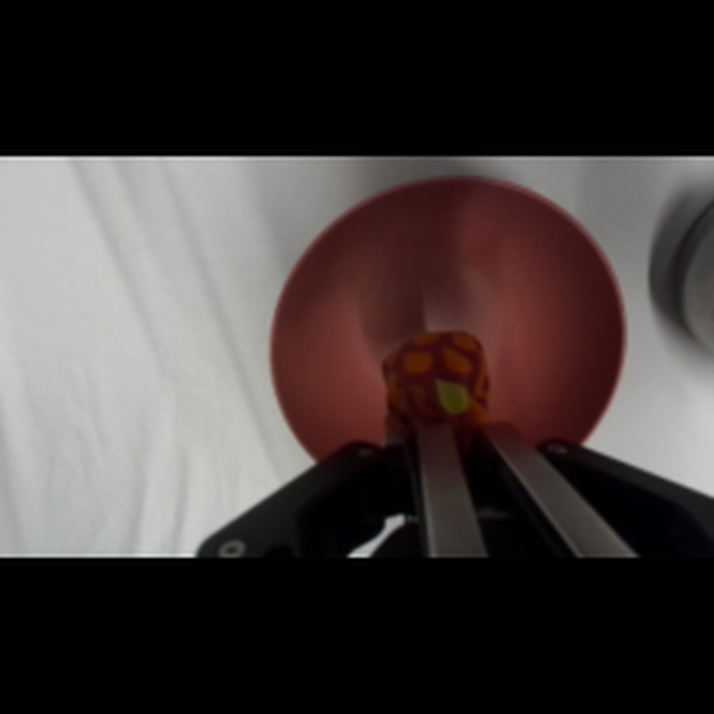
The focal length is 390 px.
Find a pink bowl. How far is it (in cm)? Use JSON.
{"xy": [498, 262], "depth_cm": 22.1}
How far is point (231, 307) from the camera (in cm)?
24.8
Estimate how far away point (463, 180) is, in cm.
16.2
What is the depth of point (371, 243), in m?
0.209
